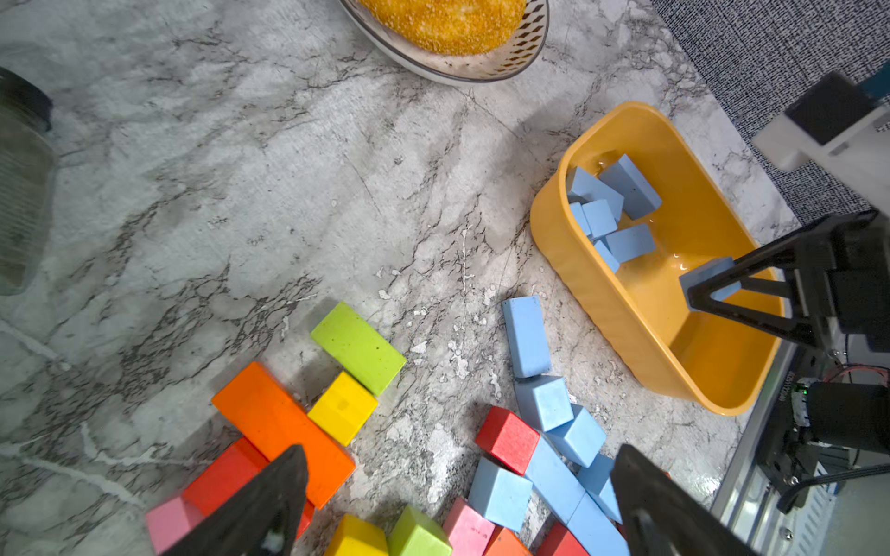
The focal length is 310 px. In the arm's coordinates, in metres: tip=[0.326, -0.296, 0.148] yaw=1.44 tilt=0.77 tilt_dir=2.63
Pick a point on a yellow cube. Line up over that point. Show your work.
Yellow cube: pixel (344, 408)
Going straight down, the gripper lands at: (389, 405)
Gap right in the image ≈ -0.030 m
Gap up in the image ≈ 0.003 m
Image right, in the arm's axes = (cos(yaw), sin(yaw)) = (cos(1.44), sin(1.44)) = (0.130, 0.991)
Image up, in the arm's axes = (-sin(yaw), cos(yaw)) = (-0.991, 0.130)
Move = gap right × image right + gap up × image up = -0.030 × (0.130, 0.991) + 0.003 × (-0.991, 0.130) = (-0.007, -0.029) m
Target = tip + move = (0.326, -0.296) + (-0.007, -0.029) = (0.319, -0.325) m
Length of the move = √((-0.007)² + (-0.029)²) = 0.030 m
Lined up before the move (within 0.02 m)? 0.030 ≥ 0.02, so no
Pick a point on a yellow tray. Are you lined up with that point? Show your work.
Yellow tray: pixel (693, 356)
Going straight down, the gripper lands at: (389, 405)
Gap right in the image ≈ 0.291 m
Gap up in the image ≈ 0.031 m
Image right, in the arm's axes = (cos(yaw), sin(yaw)) = (cos(1.44), sin(1.44)) = (0.130, 0.991)
Image up, in the arm's axes = (-sin(yaw), cos(yaw)) = (-0.991, 0.130)
Move = gap right × image right + gap up × image up = 0.291 × (0.130, 0.991) + 0.031 × (-0.991, 0.130) = (0.007, 0.292) m
Target = tip + move = (0.326, -0.296) + (0.007, 0.292) = (0.333, -0.004) m
Length of the move = √(0.007² + 0.292²) = 0.292 m
Lined up (within 0.02 m)? 0.292 ≥ 0.02, so no
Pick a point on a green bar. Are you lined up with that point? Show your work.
Green bar: pixel (344, 334)
Going straight down, the gripper lands at: (389, 405)
Gap right in the image ≈ -0.033 m
Gap up in the image ≈ 0.043 m
Image right, in the arm's axes = (cos(yaw), sin(yaw)) = (cos(1.44), sin(1.44)) = (0.130, 0.991)
Image up, in the arm's axes = (-sin(yaw), cos(yaw)) = (-0.991, 0.130)
Move = gap right × image right + gap up × image up = -0.033 × (0.130, 0.991) + 0.043 × (-0.991, 0.130) = (-0.047, -0.027) m
Target = tip + move = (0.326, -0.296) + (-0.047, -0.027) = (0.279, -0.323) m
Length of the move = √((-0.047)² + (-0.027)²) = 0.054 m
Lined up (within 0.02 m)? 0.054 ≥ 0.02, so no
